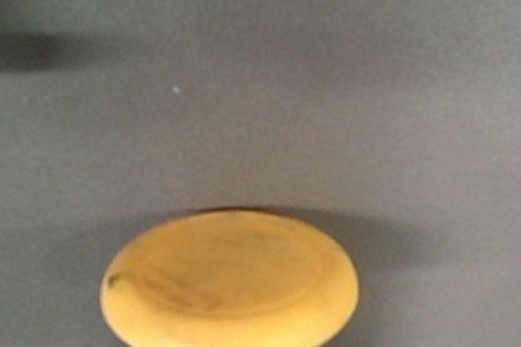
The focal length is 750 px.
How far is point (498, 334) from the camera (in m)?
0.145
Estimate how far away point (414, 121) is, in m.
0.123
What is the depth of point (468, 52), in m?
0.117
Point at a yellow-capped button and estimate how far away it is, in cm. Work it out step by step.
Location: (219, 292)
Edges: (102, 293), (357, 293)
Span in the image = 357 - 102 = 255 px
Real span ≈ 3.8 cm
Distance = focal length × real span / span in the image = 750 × 3.8 / 255 = 11.2 cm
